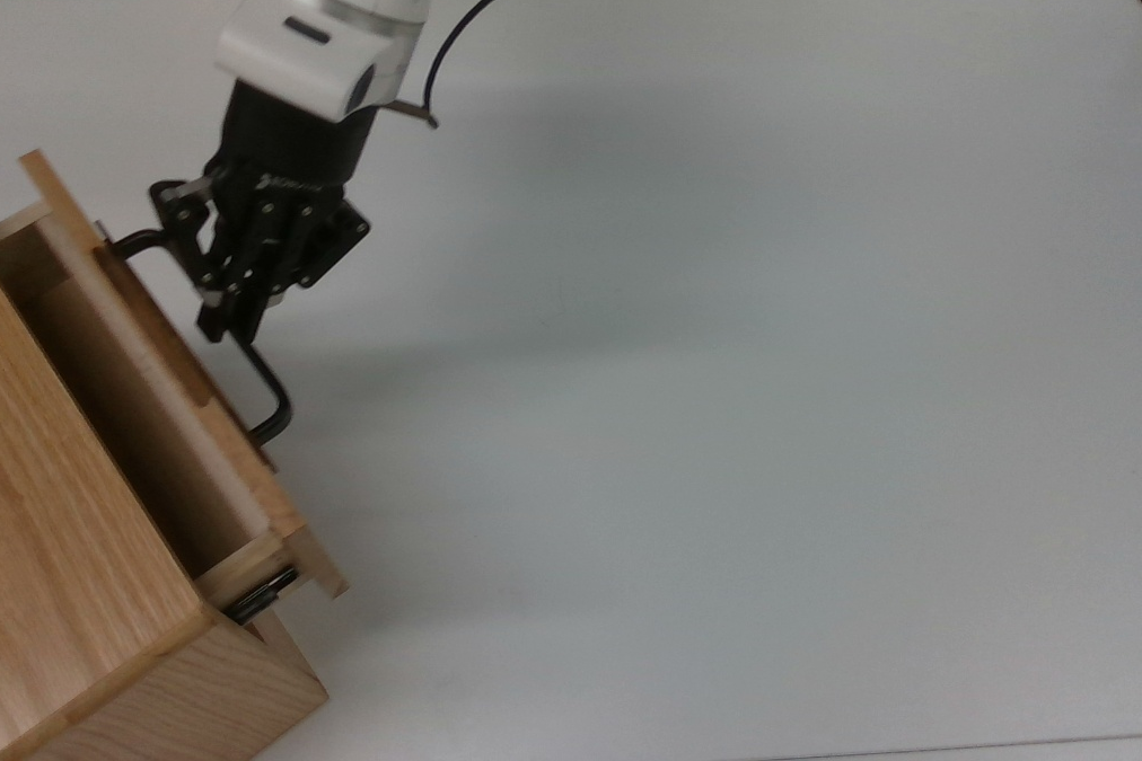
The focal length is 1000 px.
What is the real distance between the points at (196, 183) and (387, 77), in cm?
12.3
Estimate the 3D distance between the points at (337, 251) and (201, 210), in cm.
9.3
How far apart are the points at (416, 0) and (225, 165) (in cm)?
13.7
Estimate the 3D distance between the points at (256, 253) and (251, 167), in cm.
5.4
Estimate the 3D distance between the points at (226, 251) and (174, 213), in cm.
5.1
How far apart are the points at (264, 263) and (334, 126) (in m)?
0.124
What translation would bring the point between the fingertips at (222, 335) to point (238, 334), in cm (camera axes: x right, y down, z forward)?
1.0, -0.1, 0.1
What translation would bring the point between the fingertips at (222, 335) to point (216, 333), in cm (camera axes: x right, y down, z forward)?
0.2, -0.1, -1.8
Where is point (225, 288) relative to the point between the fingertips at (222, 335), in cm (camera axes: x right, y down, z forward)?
1.4, -2.7, -3.8
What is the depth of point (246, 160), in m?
0.534
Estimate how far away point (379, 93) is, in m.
0.528
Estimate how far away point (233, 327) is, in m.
0.627
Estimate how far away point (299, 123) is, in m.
0.522
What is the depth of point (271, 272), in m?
0.598
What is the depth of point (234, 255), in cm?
57.2
